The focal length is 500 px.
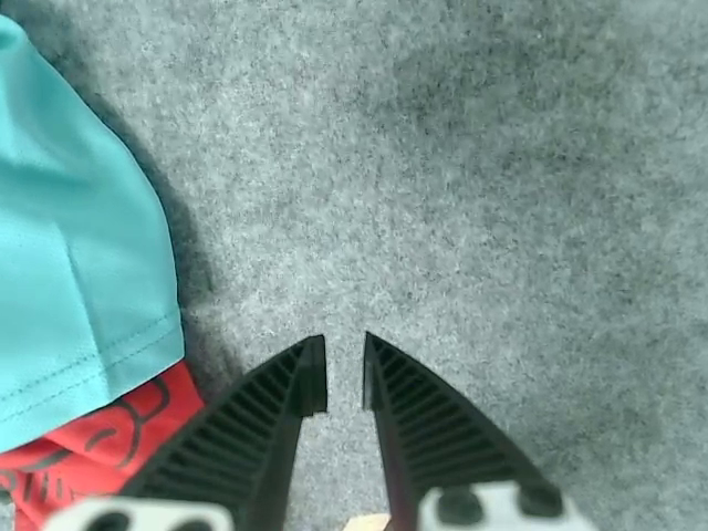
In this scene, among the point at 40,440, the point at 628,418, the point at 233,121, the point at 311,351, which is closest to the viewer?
the point at 311,351

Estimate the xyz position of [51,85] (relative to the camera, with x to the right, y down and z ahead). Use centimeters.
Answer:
(-11.3, -6.8, 18.8)

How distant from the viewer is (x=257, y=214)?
0.213m

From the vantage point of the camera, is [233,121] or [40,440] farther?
[233,121]

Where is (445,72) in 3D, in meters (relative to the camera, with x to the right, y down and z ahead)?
(0.036, -0.076, 0.197)

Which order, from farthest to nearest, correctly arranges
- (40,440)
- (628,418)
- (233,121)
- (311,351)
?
(628,418) > (233,121) > (40,440) > (311,351)

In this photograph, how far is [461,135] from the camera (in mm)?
203

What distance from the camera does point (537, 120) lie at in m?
0.200

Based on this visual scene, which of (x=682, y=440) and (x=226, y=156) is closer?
(x=226, y=156)

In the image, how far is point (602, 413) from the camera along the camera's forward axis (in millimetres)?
228

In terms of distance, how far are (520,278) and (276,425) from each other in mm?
150

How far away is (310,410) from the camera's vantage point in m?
0.122

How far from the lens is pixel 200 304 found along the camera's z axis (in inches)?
8.82

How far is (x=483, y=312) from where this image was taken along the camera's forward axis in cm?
22.0

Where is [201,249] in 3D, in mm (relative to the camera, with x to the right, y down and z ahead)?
(-66, -8, 218)

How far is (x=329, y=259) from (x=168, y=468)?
13.9 cm

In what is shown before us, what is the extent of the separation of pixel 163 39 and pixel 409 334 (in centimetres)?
15.8

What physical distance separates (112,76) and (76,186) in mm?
50

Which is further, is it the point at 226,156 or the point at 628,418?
the point at 628,418

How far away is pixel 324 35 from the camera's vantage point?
0.194 meters

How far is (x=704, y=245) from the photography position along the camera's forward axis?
0.688 feet

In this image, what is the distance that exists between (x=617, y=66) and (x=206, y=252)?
0.183 m

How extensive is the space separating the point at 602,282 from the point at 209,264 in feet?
0.559
